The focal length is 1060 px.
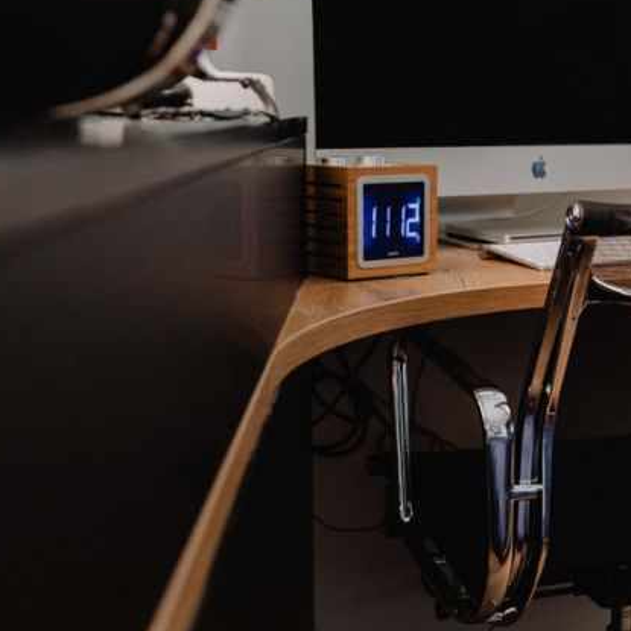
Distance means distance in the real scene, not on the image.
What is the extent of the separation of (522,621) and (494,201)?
29.8 inches

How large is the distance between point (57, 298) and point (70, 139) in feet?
0.13

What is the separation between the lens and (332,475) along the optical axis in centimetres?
186

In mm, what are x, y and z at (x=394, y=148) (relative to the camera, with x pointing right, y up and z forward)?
(108, 228, 1447)

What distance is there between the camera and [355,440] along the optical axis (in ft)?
6.08

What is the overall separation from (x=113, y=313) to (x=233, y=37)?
154 centimetres

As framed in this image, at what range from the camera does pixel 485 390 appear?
1079 mm

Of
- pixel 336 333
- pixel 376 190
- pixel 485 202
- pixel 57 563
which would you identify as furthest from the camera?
pixel 485 202

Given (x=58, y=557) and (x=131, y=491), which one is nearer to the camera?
(x=58, y=557)

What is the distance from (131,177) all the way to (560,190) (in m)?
1.34

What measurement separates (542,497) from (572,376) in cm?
26

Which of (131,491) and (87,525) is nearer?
(87,525)

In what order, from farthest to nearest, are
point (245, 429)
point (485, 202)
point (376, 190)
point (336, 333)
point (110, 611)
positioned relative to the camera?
point (485, 202) → point (376, 190) → point (336, 333) → point (245, 429) → point (110, 611)

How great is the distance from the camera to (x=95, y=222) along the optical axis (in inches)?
9.6

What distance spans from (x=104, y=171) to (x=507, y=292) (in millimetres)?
986

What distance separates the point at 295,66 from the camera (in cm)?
176

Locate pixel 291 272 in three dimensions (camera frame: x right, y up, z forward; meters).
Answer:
(-0.02, 0.04, 1.13)

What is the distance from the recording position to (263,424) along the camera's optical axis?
606 millimetres

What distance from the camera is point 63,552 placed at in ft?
0.70

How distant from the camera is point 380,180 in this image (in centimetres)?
130

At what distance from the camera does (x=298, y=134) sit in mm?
1234

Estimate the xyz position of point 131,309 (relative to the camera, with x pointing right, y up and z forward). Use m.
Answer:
(-0.05, 0.00, 0.29)

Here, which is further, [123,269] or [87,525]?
[123,269]
